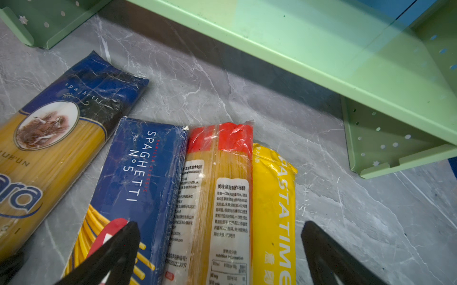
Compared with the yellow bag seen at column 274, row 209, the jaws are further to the left in the image.
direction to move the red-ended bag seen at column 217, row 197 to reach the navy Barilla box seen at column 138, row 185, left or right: left
